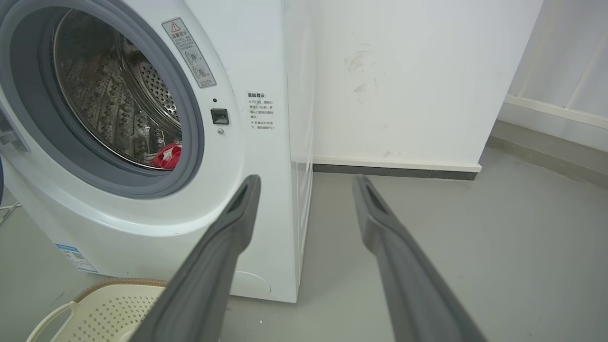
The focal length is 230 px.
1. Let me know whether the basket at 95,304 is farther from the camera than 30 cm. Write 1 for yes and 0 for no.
1
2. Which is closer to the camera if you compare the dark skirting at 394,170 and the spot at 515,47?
The spot at 515,47.
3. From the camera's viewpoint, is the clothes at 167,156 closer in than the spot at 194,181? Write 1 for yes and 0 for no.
0
